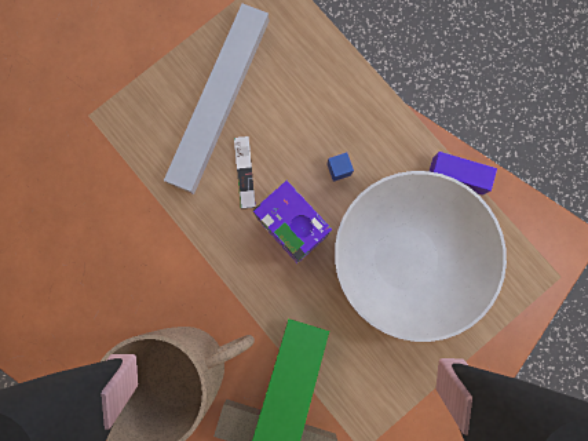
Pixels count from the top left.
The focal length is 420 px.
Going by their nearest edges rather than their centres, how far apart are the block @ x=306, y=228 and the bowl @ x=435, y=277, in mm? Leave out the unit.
6
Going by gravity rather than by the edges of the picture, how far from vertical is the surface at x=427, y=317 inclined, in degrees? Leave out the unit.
38
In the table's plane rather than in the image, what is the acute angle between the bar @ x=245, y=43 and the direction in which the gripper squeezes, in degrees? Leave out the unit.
69
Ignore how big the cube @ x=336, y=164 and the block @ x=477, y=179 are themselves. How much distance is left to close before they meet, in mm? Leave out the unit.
87
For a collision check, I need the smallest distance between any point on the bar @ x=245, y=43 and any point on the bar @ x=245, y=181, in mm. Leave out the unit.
18
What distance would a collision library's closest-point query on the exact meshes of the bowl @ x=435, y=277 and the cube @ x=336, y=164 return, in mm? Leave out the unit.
39
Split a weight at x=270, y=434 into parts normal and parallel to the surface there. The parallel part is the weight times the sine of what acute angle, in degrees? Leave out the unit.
12
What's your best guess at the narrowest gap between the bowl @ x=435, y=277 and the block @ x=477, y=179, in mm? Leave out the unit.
23
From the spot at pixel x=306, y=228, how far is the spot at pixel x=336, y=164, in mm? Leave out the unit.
90
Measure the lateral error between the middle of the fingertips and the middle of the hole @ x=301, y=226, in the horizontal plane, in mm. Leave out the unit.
86
